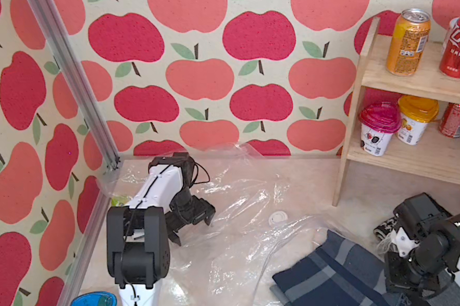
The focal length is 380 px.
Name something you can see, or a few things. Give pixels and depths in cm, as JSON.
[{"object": "black white houndstooth scarf", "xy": [442, 211], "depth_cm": 105.0}, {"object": "red can lower shelf", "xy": [454, 122], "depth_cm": 94.0}, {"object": "yellow lid cup", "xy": [415, 112], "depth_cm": 89.1}, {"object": "wooden two-tier shelf", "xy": [445, 162], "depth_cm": 93.8}, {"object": "orange drink can", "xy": [407, 46], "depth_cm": 73.1}, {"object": "pink lid cup", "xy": [378, 120], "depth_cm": 87.1}]
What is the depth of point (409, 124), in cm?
91.5
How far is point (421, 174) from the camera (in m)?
0.92
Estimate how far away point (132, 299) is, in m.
0.65
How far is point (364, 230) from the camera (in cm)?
106.3
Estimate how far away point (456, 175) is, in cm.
90.8
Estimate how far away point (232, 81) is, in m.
1.06
